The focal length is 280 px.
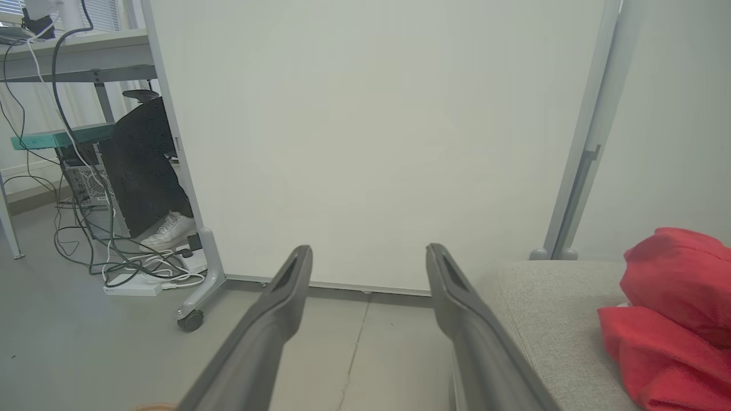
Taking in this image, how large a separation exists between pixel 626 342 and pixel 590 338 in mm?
61

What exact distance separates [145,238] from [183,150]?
70.0cm

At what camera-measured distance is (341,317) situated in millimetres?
813

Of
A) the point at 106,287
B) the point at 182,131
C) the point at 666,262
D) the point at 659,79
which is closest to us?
the point at 666,262

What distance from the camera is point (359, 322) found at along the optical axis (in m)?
0.793

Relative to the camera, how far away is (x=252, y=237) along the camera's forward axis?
2.695ft

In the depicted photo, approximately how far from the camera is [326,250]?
807mm

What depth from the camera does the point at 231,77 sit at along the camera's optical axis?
2.117 feet

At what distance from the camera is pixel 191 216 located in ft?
4.238

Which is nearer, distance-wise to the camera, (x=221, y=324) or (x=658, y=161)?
(x=658, y=161)

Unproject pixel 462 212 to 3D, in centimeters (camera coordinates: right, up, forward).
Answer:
(25.0, -2.0, 71.0)

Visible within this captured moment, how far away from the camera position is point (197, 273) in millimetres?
1020

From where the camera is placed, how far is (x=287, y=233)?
80.1cm

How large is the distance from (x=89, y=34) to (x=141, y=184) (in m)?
0.577

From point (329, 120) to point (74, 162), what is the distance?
1185 millimetres

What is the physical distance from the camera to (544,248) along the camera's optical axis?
0.716 m

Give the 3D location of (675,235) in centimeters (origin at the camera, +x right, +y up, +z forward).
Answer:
(28.5, -2.8, 24.1)

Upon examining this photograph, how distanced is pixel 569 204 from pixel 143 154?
144.3 cm

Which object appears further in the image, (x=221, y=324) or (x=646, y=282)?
(x=221, y=324)

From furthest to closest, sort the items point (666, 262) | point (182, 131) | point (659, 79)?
1. point (182, 131)
2. point (659, 79)
3. point (666, 262)

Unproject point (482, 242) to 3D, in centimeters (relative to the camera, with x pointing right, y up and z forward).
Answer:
(31.2, -10.0, 73.5)

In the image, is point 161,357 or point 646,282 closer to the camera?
point 646,282

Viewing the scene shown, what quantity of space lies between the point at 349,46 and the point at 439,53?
186mm
